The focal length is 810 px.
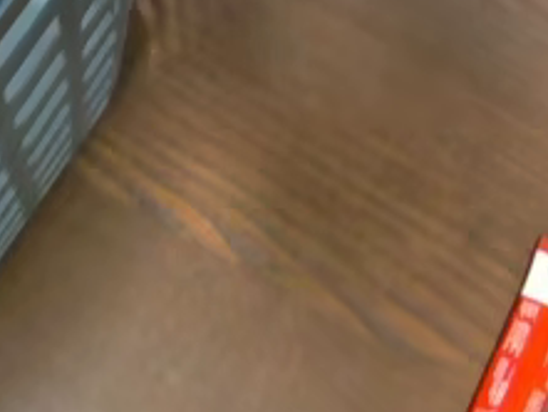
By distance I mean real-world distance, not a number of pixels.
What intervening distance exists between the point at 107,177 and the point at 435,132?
0.170m

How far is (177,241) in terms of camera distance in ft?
1.309

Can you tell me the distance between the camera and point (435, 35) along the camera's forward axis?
0.449 meters

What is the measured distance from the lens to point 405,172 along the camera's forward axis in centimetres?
42.6

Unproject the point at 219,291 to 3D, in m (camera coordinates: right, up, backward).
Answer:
(-0.028, -0.042, -0.396)

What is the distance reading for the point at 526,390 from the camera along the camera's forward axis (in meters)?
0.405

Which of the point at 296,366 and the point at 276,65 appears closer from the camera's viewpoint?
the point at 296,366

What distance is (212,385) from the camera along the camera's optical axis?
1.257 feet

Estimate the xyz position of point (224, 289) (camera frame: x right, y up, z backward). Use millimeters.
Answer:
(-25, -41, -396)

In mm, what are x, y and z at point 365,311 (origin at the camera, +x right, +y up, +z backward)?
(43, -52, -404)

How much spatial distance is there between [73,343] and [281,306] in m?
0.103

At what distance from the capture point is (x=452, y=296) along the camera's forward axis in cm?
41.3

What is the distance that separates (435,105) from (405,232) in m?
0.070

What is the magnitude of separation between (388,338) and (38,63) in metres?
0.241

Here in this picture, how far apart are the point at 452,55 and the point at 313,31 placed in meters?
0.074

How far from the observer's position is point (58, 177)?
0.398m

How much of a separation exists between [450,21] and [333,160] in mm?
102

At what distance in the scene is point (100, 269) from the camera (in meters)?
0.390

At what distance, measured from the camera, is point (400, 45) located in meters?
0.444
